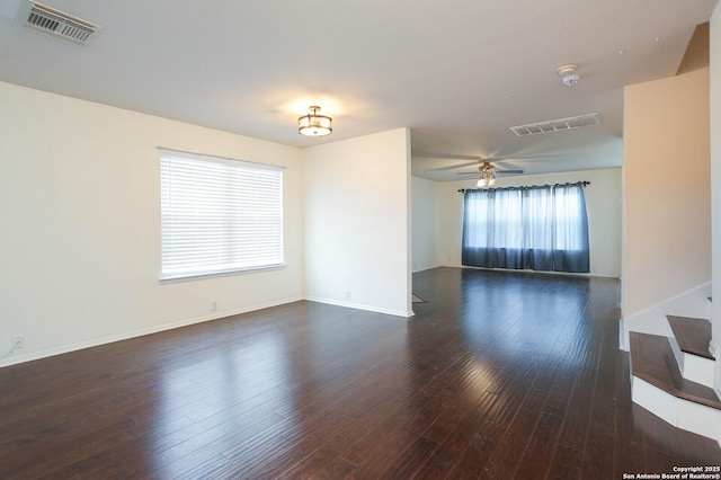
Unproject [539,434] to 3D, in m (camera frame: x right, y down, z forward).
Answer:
(1.12, 1.22, 2.15)

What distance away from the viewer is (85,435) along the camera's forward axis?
2.18 metres

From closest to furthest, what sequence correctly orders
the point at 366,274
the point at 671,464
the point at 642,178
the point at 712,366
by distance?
1. the point at 671,464
2. the point at 712,366
3. the point at 642,178
4. the point at 366,274

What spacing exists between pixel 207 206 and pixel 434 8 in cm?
394

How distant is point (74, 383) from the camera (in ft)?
9.58

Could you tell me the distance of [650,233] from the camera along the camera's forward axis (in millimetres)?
3334

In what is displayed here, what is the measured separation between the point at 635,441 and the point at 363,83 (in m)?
3.42

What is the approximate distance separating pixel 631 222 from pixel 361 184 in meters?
3.39

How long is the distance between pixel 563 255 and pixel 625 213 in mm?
5978

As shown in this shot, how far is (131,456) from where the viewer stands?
197 centimetres

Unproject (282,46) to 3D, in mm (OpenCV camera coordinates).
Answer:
(-604, -1490, 2650)

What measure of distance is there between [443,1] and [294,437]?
9.37ft

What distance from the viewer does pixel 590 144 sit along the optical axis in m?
5.96

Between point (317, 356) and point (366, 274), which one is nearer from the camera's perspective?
point (317, 356)

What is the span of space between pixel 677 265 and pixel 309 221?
486cm

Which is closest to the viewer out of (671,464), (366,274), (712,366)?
(671,464)

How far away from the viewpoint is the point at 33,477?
5.94ft

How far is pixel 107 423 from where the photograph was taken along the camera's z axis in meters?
2.32

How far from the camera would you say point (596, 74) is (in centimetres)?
321

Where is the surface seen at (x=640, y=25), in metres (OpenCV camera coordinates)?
(1.95, -1.50, 2.40)

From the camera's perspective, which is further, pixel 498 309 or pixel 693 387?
pixel 498 309

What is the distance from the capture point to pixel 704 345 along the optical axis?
2.44 meters

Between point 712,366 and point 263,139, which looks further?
point 263,139
